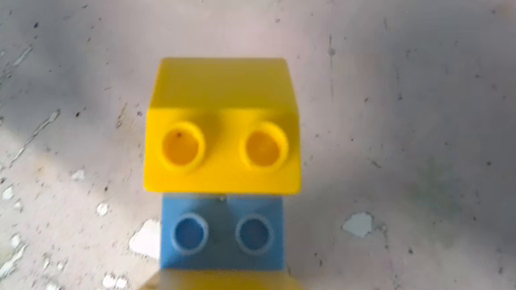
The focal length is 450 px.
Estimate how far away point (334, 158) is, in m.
0.207
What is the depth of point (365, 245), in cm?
19.5
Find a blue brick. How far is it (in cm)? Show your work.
Pixel: (232, 217)
Edges: (161, 232), (283, 233)
Apparent size = sqrt((283 - 161)**2 + (233 - 232)**2) = 122 px
Actual size ~ 2.6 cm
Depth = focal length * actual size / apparent size = 450 * 2.6 / 122 = 9.6 cm
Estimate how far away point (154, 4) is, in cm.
25.7
